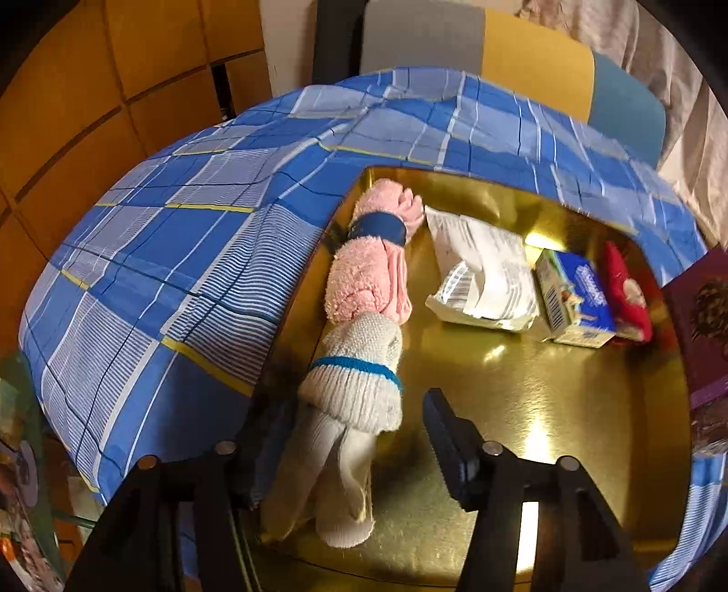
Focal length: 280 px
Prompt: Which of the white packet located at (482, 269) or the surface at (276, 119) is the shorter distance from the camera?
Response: The white packet located at (482, 269).

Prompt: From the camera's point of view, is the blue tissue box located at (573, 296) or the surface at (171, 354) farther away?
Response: The surface at (171, 354).

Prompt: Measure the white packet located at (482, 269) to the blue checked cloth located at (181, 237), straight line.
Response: Around 286 millimeters.

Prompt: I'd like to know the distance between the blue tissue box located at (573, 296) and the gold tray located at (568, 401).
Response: Around 71 millimeters.

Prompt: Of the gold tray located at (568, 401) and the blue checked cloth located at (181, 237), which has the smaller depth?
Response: The gold tray.

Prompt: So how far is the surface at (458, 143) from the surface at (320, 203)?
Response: Around 251 millimeters.

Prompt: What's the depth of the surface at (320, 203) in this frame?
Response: Around 253 millimeters.

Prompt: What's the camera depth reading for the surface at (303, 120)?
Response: Around 416 millimeters.

